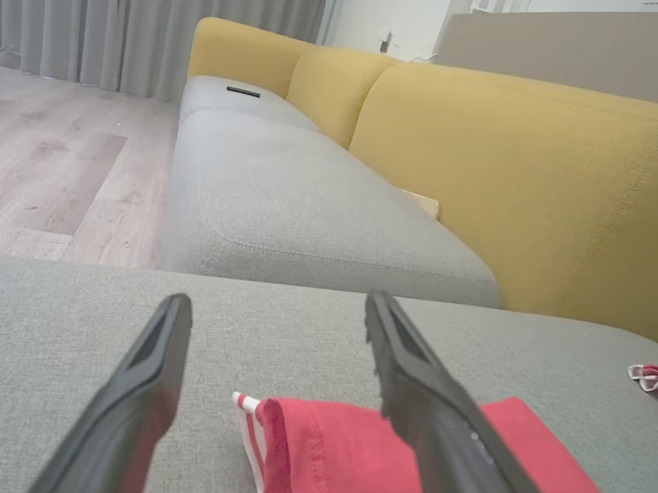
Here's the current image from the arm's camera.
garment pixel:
(329, 483)
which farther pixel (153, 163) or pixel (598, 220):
Pixel (153, 163)
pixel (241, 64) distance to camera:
2737mm
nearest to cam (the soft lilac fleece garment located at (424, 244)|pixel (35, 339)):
No soft lilac fleece garment in this image
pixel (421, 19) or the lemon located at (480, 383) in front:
Not in this picture
